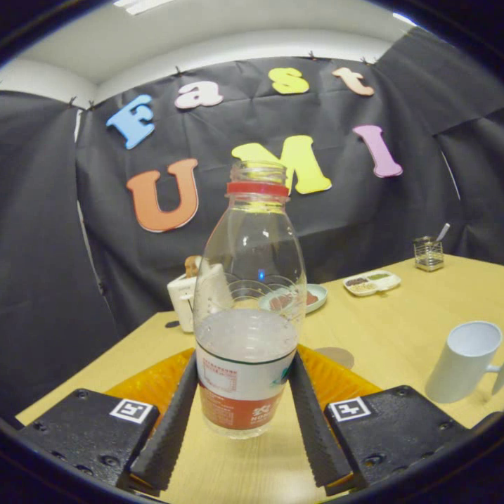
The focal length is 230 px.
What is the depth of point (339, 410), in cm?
6.4
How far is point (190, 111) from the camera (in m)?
0.85
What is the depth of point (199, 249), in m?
0.84
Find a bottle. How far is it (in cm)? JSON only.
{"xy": [249, 308], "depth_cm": 10.4}
